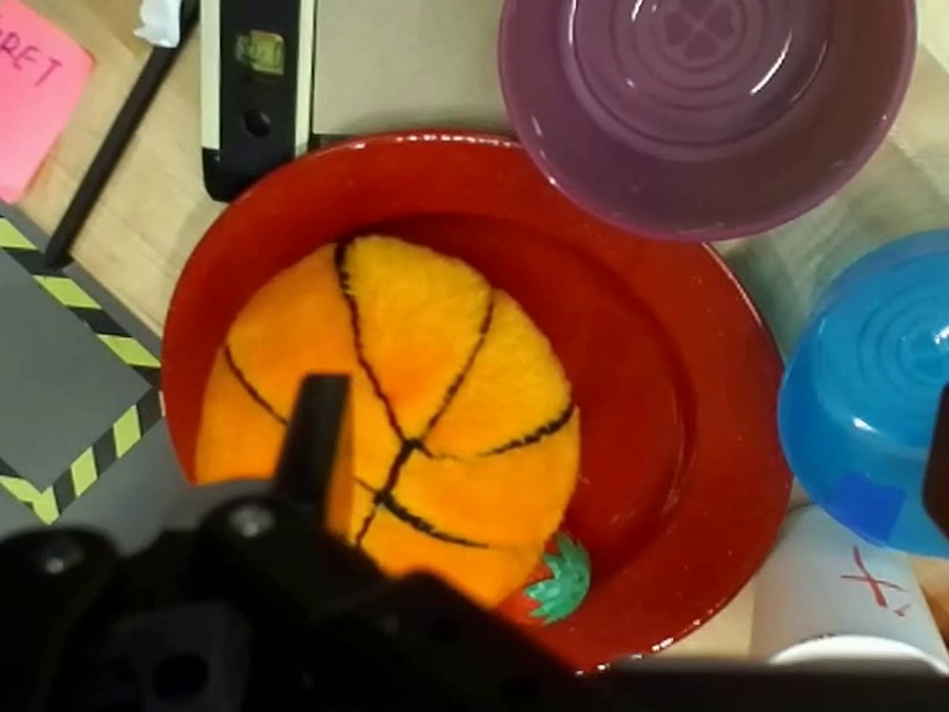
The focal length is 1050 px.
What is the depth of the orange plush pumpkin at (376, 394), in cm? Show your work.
Physical size ~ 13.7 cm
Edges: (232, 326), (575, 488)
Apparent size = sqrt((575 - 232)**2 + (488 - 326)**2) = 379 px
Distance from the camera = focal length * physical size / apparent size = 1050 * 13.7 / 379 = 38.0 cm
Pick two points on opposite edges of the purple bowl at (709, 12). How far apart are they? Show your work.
Physical size ~ 12.0 cm
Edges: (500, 38), (913, 38)
Apparent size = 913 - 500 = 413 px
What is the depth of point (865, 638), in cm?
34.7
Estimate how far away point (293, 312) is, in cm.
36.0
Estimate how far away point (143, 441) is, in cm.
189.0
